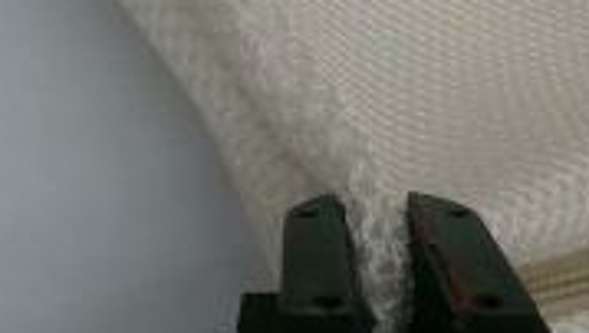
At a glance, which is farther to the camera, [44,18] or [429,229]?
[44,18]

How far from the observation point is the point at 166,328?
0.14 m

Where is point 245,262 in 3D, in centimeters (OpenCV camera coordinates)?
(-1.0, 2.0, 14.6)

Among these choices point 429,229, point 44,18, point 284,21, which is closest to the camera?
point 429,229

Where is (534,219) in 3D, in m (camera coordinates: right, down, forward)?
(0.047, 0.010, 0.137)

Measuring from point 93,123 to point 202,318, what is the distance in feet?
0.17

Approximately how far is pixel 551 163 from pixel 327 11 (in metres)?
0.07

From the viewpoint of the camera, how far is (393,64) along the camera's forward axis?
0.18 m

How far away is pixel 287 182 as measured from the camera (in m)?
0.12

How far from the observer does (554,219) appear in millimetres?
139

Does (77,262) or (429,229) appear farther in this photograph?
(77,262)

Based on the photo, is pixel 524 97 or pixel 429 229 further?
pixel 524 97

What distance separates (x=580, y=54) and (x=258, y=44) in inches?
4.07

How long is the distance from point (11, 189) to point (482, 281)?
0.10 m

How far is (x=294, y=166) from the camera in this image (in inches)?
4.61

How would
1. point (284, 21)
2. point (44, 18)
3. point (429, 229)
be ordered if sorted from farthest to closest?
point (44, 18) > point (284, 21) > point (429, 229)

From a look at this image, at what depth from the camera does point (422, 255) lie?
91mm

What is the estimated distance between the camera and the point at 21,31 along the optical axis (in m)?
0.17

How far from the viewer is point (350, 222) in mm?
100

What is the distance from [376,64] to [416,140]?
0.03 metres

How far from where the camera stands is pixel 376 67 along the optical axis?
17.5 centimetres

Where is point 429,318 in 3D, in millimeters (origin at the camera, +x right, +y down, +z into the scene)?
(17, 19, 87)
